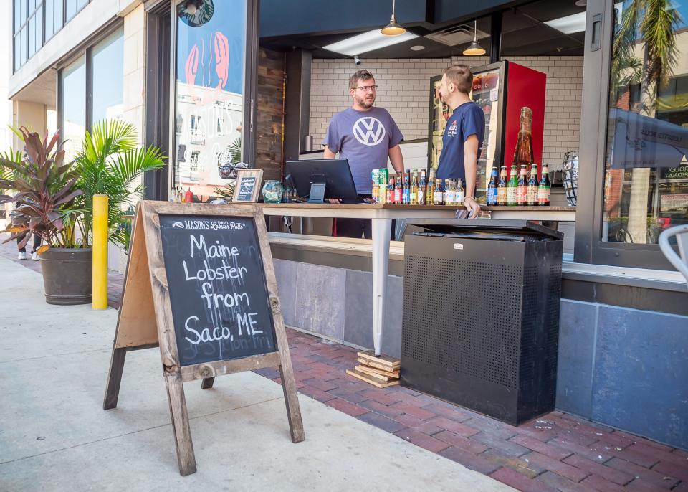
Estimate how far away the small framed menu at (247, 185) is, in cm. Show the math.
Endpoints: (247, 168), (247, 202)
Actual size ~ 26.7 cm
Size in pixels = 202 - 168 = 34 px
Focal length ~ 550 px
Depth = focal length * actual size / size in pixels = 550 * 26.7 / 34 = 431.9 cm
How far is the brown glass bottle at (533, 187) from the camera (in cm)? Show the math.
Endpoints: (534, 164), (531, 205)
Actual size ~ 26.0 cm
Size in pixels = sqrt((534 - 531)**2 + (205 - 164)**2) = 41 px
Depth = focal length * actual size / size in pixels = 550 * 26.0 / 41 = 348.8 cm
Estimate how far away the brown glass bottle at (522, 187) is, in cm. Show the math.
Endpoints: (523, 164), (521, 205)
Actual size ~ 26.1 cm
Size in pixels = sqrt((523 - 521)**2 + (205 - 164)**2) = 41 px
Depth = focal length * actual size / size in pixels = 550 * 26.1 / 41 = 350.1 cm
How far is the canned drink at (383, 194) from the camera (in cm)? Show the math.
Endpoints: (382, 184), (382, 204)
Actual size ~ 13.3 cm
Size in pixels = 204 - 184 = 20 px
Depth = focal length * actual size / size in pixels = 550 * 13.3 / 20 = 365.8 cm
